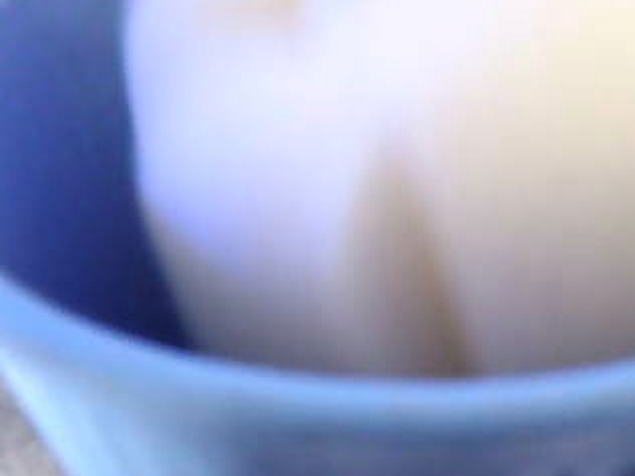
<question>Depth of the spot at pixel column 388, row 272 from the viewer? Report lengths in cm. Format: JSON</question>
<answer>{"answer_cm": 12.3}</answer>
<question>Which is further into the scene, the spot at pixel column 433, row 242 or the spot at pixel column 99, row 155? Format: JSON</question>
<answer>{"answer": "spot at pixel column 433, row 242"}</answer>
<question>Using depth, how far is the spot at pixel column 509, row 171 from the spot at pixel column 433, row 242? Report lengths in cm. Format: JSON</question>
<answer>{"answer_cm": 1.4}</answer>
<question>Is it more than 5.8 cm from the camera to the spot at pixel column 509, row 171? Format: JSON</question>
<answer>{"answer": true}</answer>
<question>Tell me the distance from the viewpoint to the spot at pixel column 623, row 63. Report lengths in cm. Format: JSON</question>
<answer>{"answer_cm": 11.1}</answer>
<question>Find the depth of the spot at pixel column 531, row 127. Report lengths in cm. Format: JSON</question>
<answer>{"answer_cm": 11.5}</answer>
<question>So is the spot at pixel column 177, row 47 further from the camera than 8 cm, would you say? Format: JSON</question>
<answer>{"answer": true}</answer>
